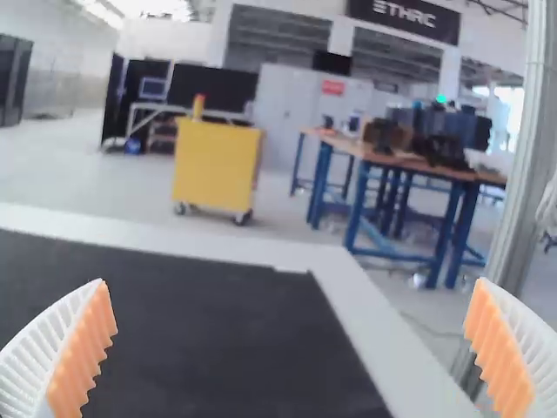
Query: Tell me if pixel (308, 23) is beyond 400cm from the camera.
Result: Yes
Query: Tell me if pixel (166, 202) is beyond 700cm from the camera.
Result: No
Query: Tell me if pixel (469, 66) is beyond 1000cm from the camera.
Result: No
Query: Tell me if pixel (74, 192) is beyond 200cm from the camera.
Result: Yes
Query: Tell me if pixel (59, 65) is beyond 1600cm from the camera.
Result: No
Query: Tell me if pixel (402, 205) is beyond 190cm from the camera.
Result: Yes
